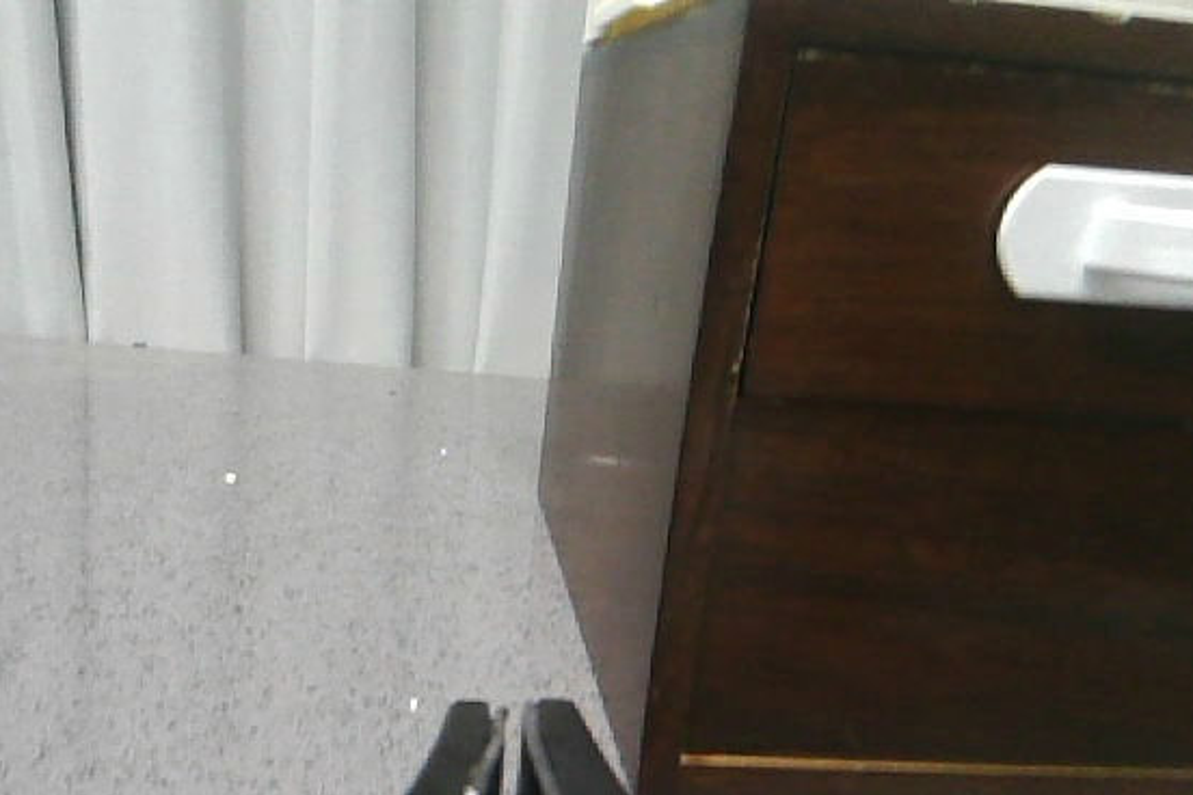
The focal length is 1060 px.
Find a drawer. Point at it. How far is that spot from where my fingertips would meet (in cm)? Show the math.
Where the fingertips would meet: pixel (514, 778), depth ≈ 11.6 cm
Drawer: pixel (889, 303), depth ≈ 25.9 cm
Forward = object depth - fingertip depth = 25.9 - 11.6 = 14.3 cm
Right of the fingertips ≈ 9.0 cm
Down from the fingertips ≈ -7.5 cm
Straight-line distance = √(forward² + right² + down²) = √(14.3² + 9.0² + (-7.5)²) = 18.5 cm
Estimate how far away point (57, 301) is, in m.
0.741
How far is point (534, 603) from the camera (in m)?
0.415
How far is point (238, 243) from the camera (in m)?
0.734
